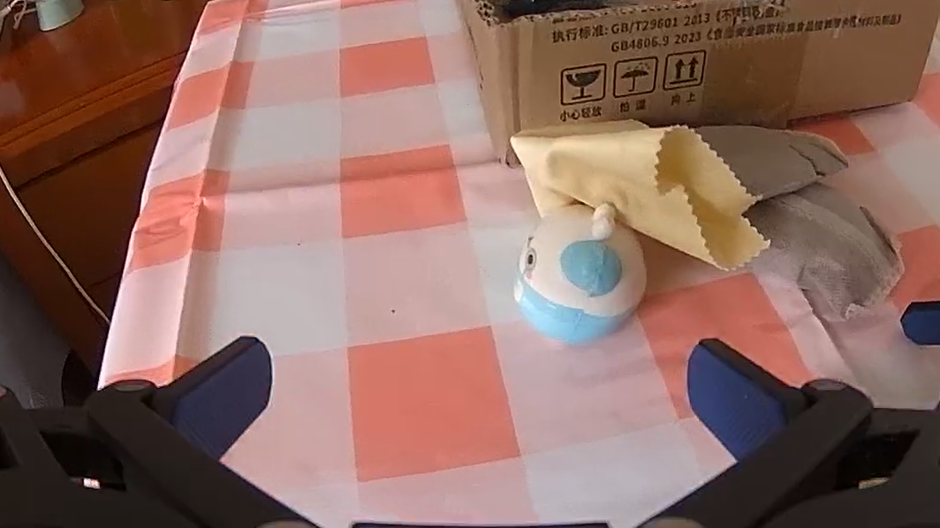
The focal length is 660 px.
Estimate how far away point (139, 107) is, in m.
0.527
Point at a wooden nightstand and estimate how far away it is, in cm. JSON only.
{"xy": [72, 103], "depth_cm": 49.9}
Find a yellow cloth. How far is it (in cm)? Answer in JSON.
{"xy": [665, 183], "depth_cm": 20.7}
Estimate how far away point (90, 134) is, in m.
0.515
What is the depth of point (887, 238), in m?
0.241
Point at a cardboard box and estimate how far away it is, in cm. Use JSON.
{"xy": [778, 59], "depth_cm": 29.0}
